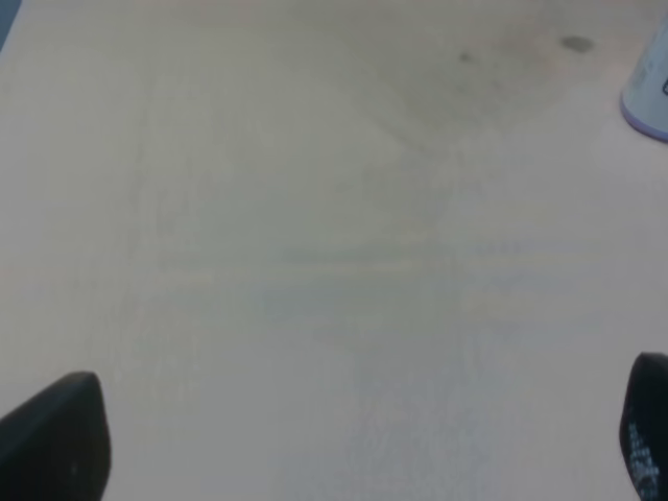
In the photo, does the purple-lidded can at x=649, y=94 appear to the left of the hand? No
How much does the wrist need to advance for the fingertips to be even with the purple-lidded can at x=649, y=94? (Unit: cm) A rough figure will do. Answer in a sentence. Ignoring sideways offset, the purple-lidded can at x=649, y=94 is ahead of the fingertips along the gripper's axis by 34 centimetres.
